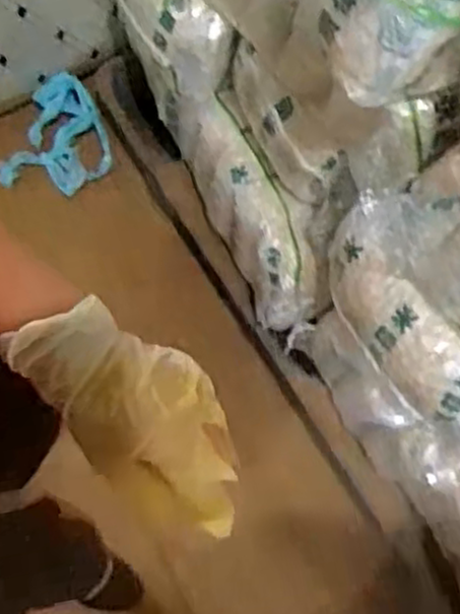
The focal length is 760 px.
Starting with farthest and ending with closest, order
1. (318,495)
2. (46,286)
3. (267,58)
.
(318,495), (267,58), (46,286)

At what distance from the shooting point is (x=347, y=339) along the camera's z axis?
114.0 centimetres

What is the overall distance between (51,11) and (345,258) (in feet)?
2.387

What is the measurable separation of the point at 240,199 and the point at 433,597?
0.658 metres

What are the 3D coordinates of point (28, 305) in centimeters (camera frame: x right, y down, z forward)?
(-10.8, -0.1, 40.8)

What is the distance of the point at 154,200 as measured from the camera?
57.05 inches

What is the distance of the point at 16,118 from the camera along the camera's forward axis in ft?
4.741

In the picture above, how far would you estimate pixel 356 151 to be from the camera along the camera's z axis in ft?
3.129

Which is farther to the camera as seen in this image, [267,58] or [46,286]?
[267,58]

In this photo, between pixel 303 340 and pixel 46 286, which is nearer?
pixel 46 286

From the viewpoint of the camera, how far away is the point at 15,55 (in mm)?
1358

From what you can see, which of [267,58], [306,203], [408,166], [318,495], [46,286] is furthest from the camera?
[318,495]

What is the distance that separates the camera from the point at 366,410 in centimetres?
107.3

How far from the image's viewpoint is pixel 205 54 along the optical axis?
42.03 inches

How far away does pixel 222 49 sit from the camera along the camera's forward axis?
3.473ft

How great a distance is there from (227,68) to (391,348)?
1.538 feet

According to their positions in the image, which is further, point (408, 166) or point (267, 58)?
point (267, 58)

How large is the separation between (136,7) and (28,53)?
0.365 meters

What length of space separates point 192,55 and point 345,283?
15.62 inches

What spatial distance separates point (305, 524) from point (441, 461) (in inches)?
15.89

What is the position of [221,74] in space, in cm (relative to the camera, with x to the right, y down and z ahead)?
(-1.2, -34.4, 109.8)

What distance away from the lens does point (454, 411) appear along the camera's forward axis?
2.987ft

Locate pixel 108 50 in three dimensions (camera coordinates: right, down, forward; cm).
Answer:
(-23.3, -49.1, 141.1)
